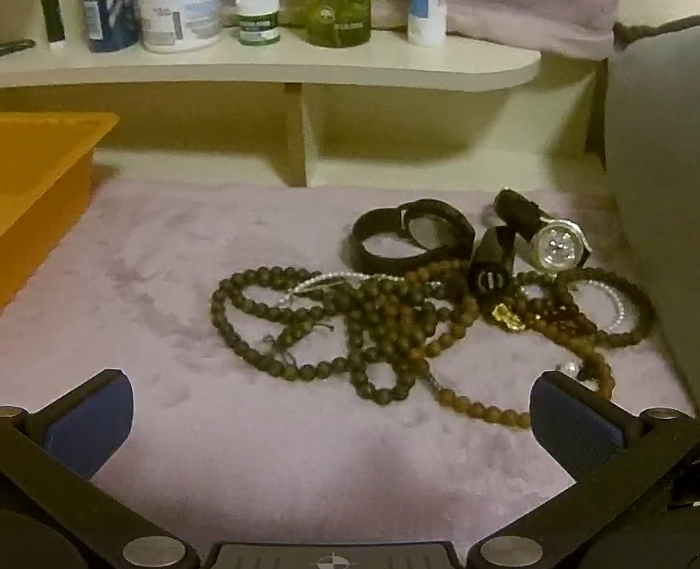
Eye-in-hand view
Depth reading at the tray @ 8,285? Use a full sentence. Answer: The picture puts the tray @ 8,285 at a depth of 332 millimeters.
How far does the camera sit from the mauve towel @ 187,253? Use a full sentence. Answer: The depth at the mauve towel @ 187,253 is 385 millimeters.
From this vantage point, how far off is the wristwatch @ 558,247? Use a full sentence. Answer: The wristwatch @ 558,247 has a depth from the camera of 358 millimeters.
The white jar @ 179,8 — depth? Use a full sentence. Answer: In camera coordinates, the white jar @ 179,8 has a depth of 393 millimeters.
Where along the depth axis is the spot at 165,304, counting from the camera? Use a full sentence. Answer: The spot at 165,304 is at a depth of 346 millimeters.
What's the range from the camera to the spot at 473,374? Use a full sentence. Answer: Along the camera's viewing axis, the spot at 473,374 is 304 millimeters out.
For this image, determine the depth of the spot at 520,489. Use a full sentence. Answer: The spot at 520,489 sits 251 millimeters from the camera.
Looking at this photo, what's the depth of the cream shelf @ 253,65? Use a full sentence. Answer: In this image, the depth of the cream shelf @ 253,65 is roughly 391 millimeters.
